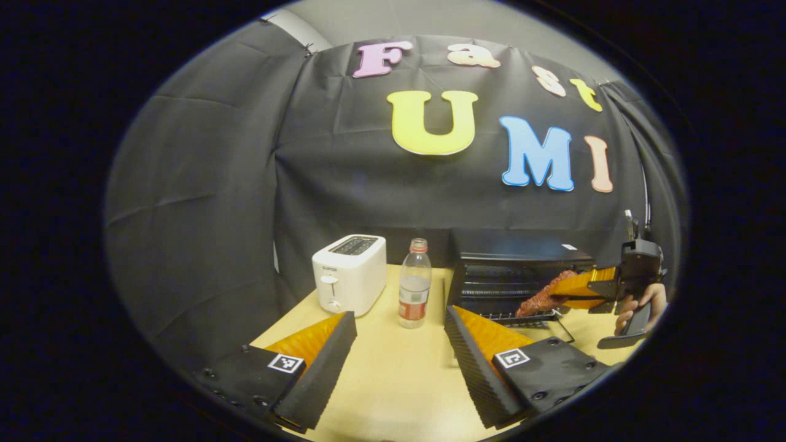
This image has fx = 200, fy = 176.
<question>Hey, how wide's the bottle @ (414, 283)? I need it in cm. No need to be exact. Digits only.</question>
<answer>6</answer>
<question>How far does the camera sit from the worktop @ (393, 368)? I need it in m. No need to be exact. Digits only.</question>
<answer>0.27</answer>
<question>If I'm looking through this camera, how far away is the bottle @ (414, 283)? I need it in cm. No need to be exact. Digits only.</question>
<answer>37</answer>
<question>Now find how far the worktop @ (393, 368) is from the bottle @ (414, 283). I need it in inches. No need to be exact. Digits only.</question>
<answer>8</answer>
